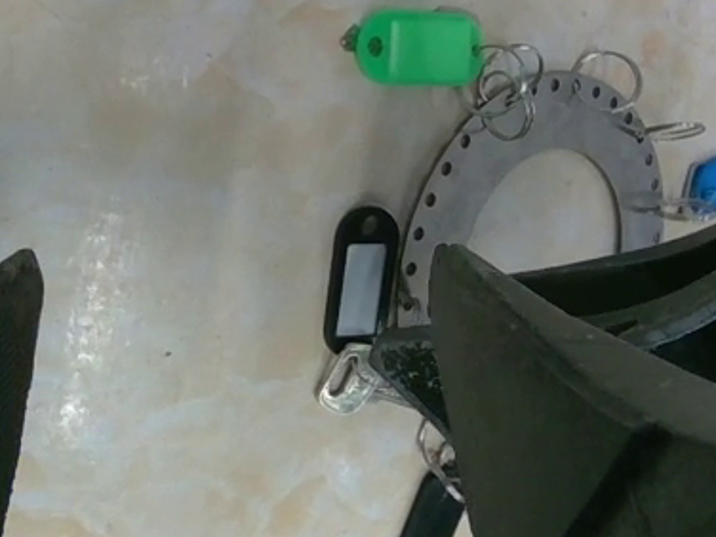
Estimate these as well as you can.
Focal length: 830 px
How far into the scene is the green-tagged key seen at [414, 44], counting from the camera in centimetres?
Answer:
The green-tagged key seen at [414, 44] sits about 24.5 centimeters away.
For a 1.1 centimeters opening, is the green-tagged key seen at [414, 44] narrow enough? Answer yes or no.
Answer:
No.
